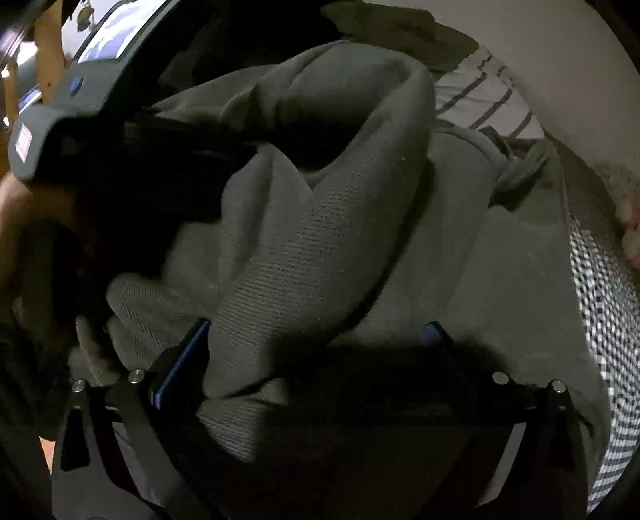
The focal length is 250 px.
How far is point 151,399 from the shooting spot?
0.057 m

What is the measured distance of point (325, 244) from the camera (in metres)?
0.095

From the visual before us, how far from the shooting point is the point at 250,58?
25.4 centimetres

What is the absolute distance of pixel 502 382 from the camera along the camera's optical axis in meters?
0.061

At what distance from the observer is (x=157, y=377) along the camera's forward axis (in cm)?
6.7

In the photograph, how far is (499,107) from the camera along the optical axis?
0.948 feet

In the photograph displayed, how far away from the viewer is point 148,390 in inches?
2.38

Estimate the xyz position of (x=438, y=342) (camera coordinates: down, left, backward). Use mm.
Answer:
(36, -52, -95)

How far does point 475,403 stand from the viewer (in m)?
0.058

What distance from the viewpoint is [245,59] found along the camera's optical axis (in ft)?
0.834
